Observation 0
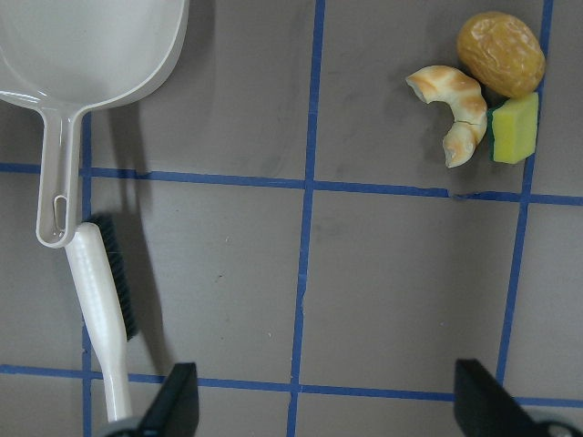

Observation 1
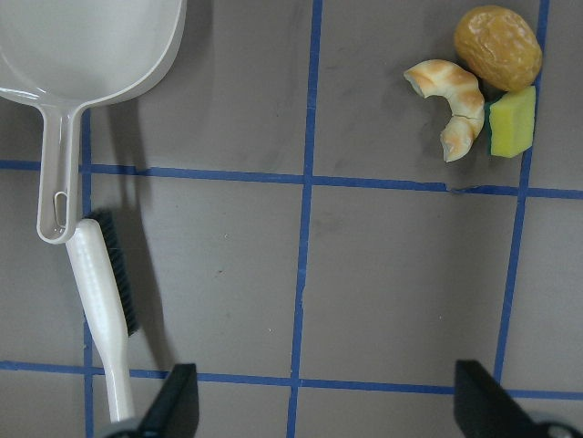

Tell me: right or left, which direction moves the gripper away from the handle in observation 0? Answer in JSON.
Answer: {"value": "right"}
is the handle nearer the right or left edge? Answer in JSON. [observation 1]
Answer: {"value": "left"}
